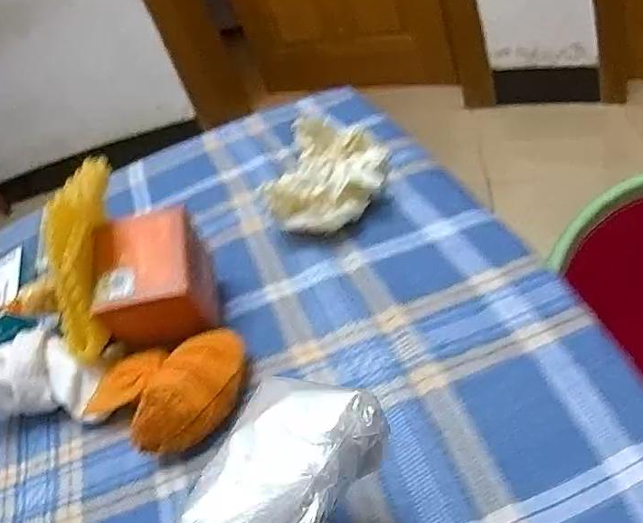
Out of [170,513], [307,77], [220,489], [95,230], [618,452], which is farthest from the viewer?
[307,77]

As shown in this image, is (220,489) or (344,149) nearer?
(220,489)

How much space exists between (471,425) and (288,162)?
0.809 feet

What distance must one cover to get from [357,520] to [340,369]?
6.8cm

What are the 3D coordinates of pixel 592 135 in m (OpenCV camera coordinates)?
(0.783, -0.400, 1.459)

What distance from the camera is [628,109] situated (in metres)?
1.554

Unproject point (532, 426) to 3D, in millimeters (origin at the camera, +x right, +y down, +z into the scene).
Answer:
(74, 52, 177)

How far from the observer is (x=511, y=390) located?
19.1 cm

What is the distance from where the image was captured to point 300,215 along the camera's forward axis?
11.20 inches

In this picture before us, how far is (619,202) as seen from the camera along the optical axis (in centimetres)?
32.2

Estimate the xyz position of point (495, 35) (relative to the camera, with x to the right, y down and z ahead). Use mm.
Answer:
(544, -711, 1568)

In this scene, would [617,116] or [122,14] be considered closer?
[617,116]

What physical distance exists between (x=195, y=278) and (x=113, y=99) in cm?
188.7

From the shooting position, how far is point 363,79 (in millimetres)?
2023

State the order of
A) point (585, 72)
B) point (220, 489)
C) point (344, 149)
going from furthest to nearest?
point (585, 72) > point (344, 149) > point (220, 489)

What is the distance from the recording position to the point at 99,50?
69.30 inches

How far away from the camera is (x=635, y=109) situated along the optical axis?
5.069ft

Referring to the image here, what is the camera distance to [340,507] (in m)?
0.170

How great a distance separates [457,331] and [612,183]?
49.86 inches

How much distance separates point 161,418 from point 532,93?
1748 mm

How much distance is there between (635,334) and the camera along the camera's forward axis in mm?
377

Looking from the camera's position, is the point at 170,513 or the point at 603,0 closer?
the point at 170,513

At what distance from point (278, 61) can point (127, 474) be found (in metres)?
2.107
